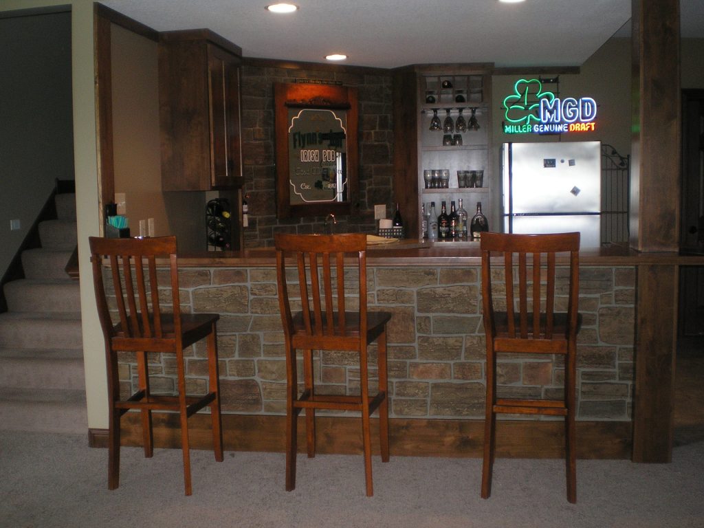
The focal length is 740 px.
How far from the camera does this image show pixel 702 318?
6660 millimetres

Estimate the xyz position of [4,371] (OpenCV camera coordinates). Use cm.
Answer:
(-222, 69, 473)

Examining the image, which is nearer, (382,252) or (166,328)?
(166,328)

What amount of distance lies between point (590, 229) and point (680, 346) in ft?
4.17

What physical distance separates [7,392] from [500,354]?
10.1 feet

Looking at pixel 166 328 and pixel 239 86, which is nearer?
pixel 166 328

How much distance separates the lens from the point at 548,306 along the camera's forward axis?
10.4 ft

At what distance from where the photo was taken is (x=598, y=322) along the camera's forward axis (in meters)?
3.73

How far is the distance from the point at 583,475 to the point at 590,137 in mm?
4314

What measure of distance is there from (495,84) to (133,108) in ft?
12.3

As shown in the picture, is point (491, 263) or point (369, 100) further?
point (369, 100)

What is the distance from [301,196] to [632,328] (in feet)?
11.2

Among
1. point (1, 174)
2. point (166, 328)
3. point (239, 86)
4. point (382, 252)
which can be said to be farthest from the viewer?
point (1, 174)

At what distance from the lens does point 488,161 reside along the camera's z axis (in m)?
6.76

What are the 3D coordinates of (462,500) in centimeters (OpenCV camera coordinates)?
(50, 107, 333)

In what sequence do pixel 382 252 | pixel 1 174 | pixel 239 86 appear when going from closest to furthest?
pixel 382 252 < pixel 239 86 < pixel 1 174

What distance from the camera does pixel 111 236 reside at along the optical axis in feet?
13.2

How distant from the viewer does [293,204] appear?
641cm

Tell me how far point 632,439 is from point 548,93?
160 inches

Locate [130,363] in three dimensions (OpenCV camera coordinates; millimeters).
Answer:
(-1219, 548, 4082)

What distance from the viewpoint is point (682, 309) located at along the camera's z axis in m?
6.66

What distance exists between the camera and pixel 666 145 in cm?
364

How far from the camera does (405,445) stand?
3879mm
